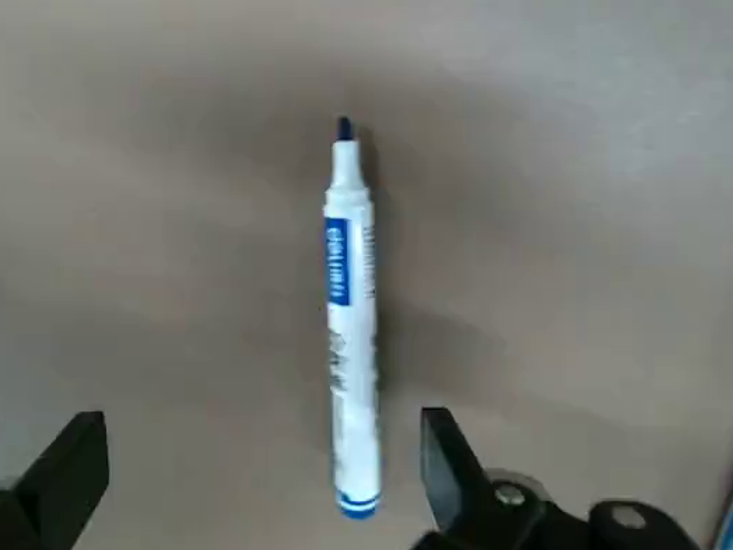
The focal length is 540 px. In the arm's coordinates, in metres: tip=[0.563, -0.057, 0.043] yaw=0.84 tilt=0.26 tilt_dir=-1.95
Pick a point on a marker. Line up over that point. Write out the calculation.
Marker: pixel (350, 321)
Where the gripper would land: (301, 355)
Gap right in the image: about 0.019 m
Gap up in the image: about 0.019 m
Image right, in the arm's axes = (cos(yaw), sin(yaw)) = (cos(0.84), sin(0.84)) = (0.667, 0.745)
Image up, in the arm's axes = (-sin(yaw), cos(yaw)) = (-0.745, 0.667)
Move = gap right * image right + gap up * image up = 0.019 * (0.667, 0.745) + 0.019 * (-0.745, 0.667) = (-0.001, 0.027) m
Goal = tip + move = (0.563, -0.057) + (-0.001, 0.027) = (0.562, -0.030) m
Length of the move = sqrt((-0.001)^2 + 0.027^2) = 0.027 m
Lined up before the move (within 0.02 m)? 0.027 >= 0.02, so no
